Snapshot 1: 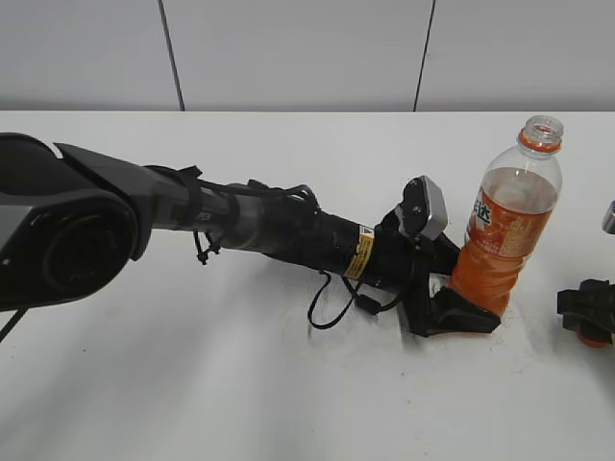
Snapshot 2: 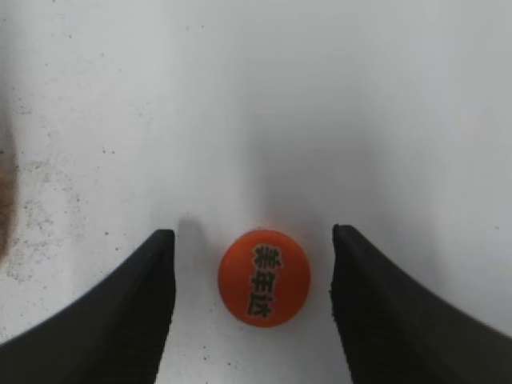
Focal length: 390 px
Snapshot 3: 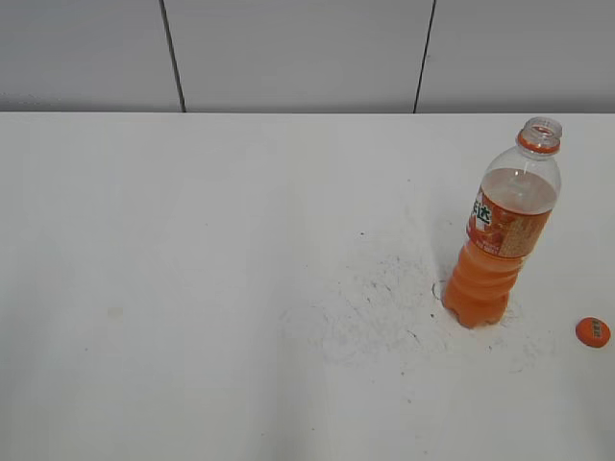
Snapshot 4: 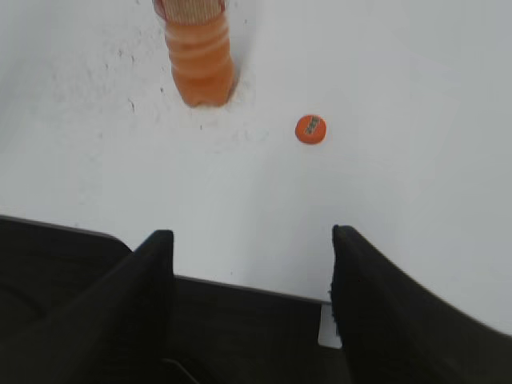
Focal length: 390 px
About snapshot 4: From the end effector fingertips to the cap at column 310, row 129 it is 0.26 metres.
